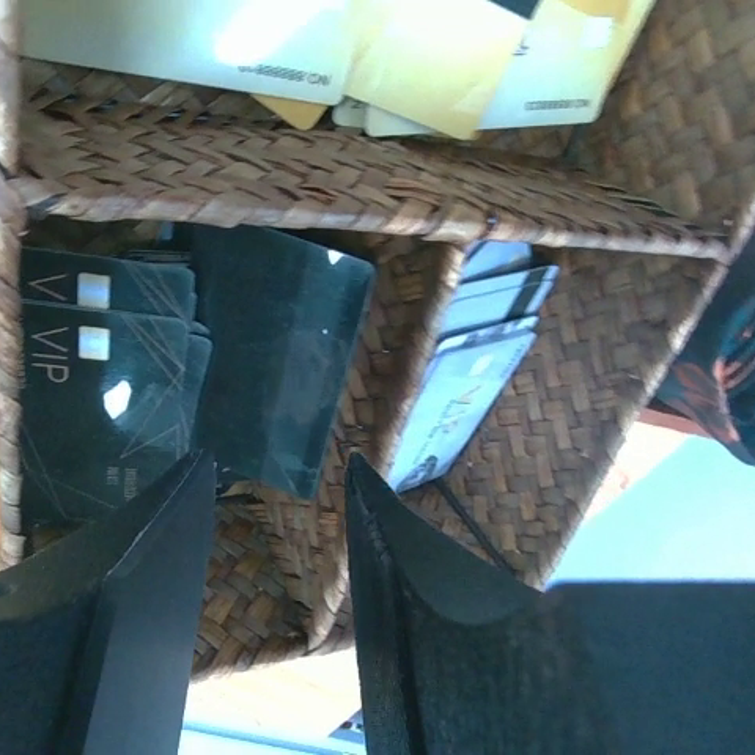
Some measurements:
### Would a 8 cm advance of the TCP along its approach vector fall short of the card at [438, 46]?
A) No B) Yes
B)

### In the photo, does the card at [438, 46] appear to the left of the hand?
A) No B) Yes
A)

